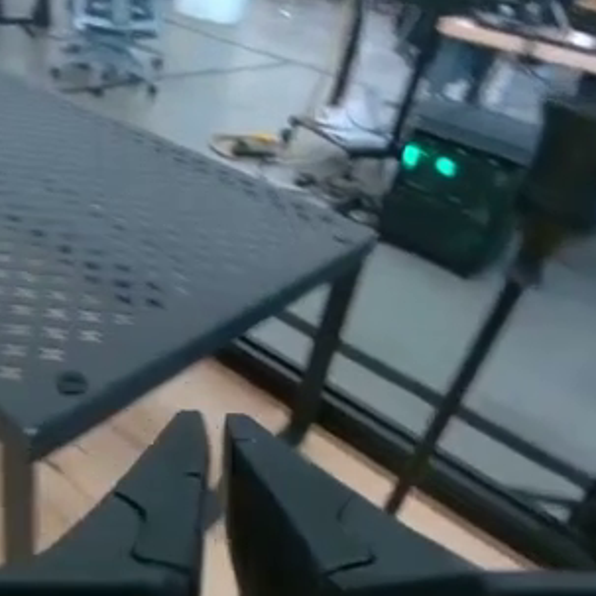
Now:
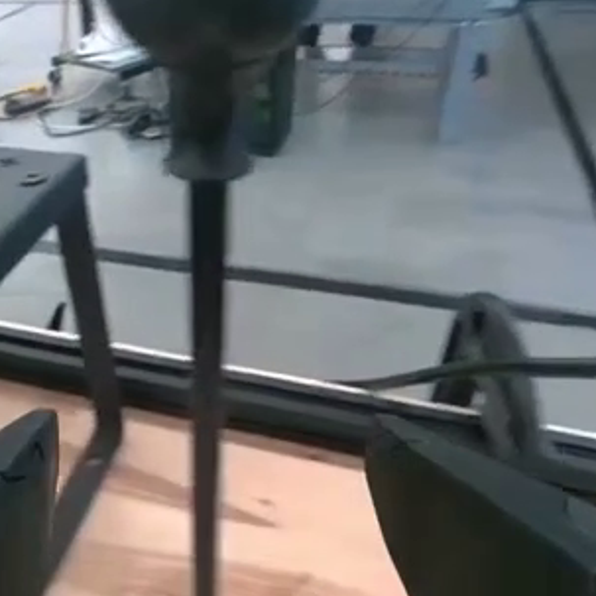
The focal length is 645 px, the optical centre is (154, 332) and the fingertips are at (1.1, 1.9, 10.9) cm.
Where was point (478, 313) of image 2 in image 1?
out of view
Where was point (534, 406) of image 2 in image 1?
out of view
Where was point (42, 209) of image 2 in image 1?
[337, 265]
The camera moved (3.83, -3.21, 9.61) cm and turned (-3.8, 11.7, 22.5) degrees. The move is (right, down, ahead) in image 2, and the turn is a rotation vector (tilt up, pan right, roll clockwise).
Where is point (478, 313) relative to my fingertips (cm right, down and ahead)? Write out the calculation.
Same point in image 1: out of view, so can't triangulate
Depth by eye ≈ 30.8 cm
Right of the camera = (x − centre x) × depth / focal length = (478 − 154) × 30.8 / 645 = 15.5 cm
Down from the camera = (y − centre y) × depth / focal length = (313 − 332) × 30.8 / 645 = -0.9 cm
From the fingertips = (right, down, depth) − fingertips = (15.5, -0.9, 30.8) − (1.1, 1.9, 10.9) = (14.4, -2.8, 19.9) cm
Would the fingertips close on that exact spot? no
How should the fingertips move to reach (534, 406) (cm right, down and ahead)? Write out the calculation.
Same point in image 1: out of view, so can't triangulate
Depth by eye ≈ 26.2 cm
Right of the camera ≈ 15.6 cm
Down from the camera ≈ 3.0 cm
From the fingertips = (right, down, depth) − fingertips = (15.6, 3.0, 26.2) − (1.1, 1.9, 10.9) = (14.5, 1.1, 15.3) cm
Would the fingertips close on that exact spot? no
